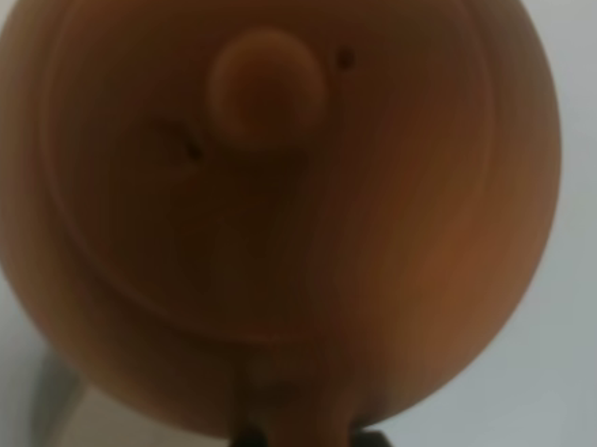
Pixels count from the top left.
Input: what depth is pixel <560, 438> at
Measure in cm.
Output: Approx. 39.7 cm
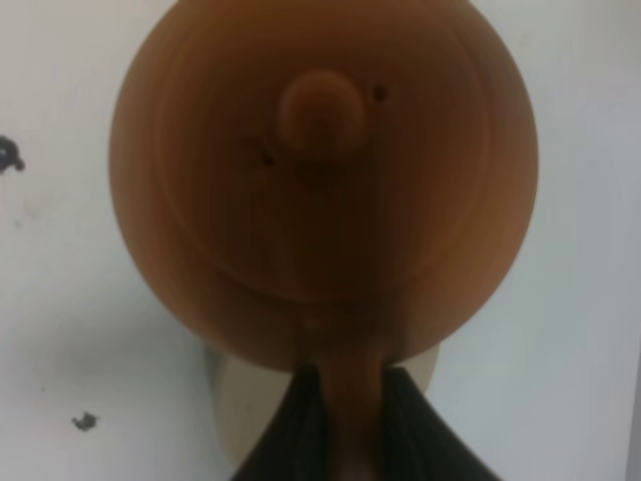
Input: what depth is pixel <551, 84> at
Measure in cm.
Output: Approx. 28.5 cm
